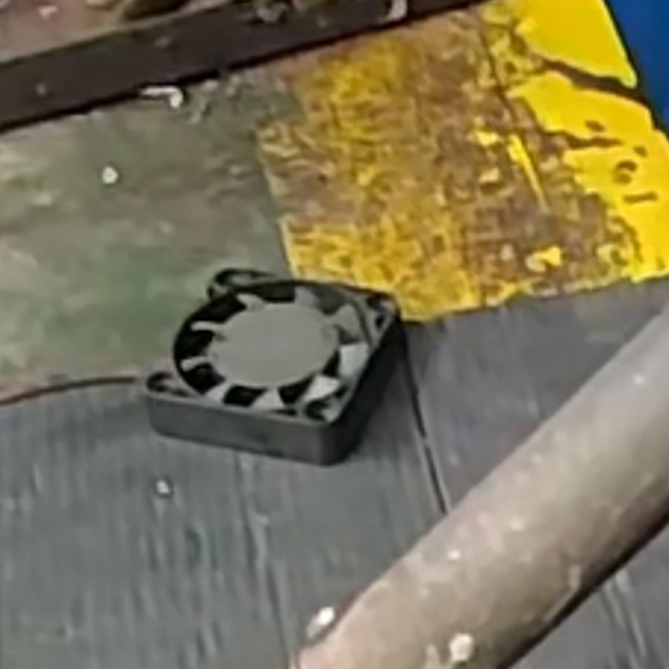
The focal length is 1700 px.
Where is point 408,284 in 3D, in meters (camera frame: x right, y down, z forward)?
(0.016, -0.011, 0.363)

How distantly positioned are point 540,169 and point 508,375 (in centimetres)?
7.2

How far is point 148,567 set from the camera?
0.31 m

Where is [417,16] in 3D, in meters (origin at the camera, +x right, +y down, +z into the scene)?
(0.021, -0.080, 0.428)

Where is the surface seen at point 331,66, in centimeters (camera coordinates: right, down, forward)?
(-0.1, -6.6, 42.0)

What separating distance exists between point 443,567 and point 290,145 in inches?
8.03

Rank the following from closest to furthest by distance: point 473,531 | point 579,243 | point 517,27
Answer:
1. point 473,531
2. point 579,243
3. point 517,27

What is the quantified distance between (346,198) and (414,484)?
3.68 inches

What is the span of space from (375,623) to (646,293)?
0.483 feet

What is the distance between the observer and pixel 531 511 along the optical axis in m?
0.21

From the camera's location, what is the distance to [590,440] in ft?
0.68

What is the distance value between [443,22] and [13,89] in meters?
0.11

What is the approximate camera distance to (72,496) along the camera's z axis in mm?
321

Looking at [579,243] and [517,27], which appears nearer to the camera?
[579,243]

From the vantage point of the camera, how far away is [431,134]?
395 mm

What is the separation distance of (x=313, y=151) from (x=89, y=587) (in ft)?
0.44

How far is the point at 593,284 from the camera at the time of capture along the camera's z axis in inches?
13.89

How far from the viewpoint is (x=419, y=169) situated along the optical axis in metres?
0.39

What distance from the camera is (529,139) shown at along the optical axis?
15.37 inches

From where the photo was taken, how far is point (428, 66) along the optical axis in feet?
1.36

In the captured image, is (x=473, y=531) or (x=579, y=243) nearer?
(x=473, y=531)

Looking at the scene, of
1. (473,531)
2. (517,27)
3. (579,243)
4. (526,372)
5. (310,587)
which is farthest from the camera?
(517,27)
